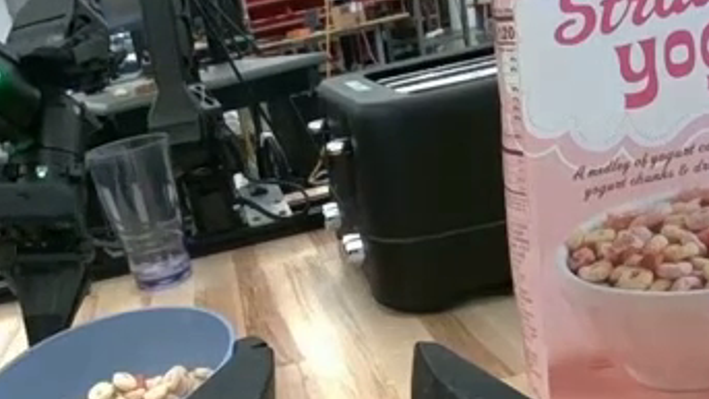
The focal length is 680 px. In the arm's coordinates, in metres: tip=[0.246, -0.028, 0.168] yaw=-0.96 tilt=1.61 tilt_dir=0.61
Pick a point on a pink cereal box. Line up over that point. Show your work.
Pink cereal box: at (707, 151)
Where the gripper would land: below the image
Offset right in the image ≈ 0.158 m
Offset up in the image ≈ 0.179 m
Image right, in the arm's axes = (cos(yaw), sin(yaw)) = (cos(-0.96), sin(-0.96)) = (0.574, -0.819)
Image up, in the arm's axes = (-sin(yaw), cos(yaw)) = (0.819, 0.574)
Move = offset right · image right + offset up · image up = 0.158 · (0.574, -0.819) + 0.179 · (0.819, 0.574) = (0.237, -0.027) m
Target = tip + move = (0.246, -0.028) + (0.237, -0.027) = (0.483, -0.055) m
Distance to move = √(0.237² + (-0.027)²) = 0.239 m
Lined up to begin with (within 0.02 m)? 0.239 ≥ 0.02, so no
